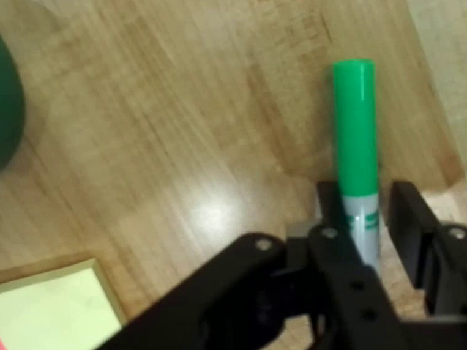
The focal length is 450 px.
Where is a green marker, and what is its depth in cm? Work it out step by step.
Pixel: (354, 72)
Edge pixels: (337, 165), (377, 163)
Span in pixels = √((377 − 337)² + (165 − 163)²) = 40 px
Real span ≈ 1.3 cm
Depth = focal length × real span / span in pixels = 450 × 1.3 / 40 = 14.6 cm
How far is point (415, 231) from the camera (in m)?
0.138
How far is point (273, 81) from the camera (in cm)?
15.6
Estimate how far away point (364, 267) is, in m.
0.102
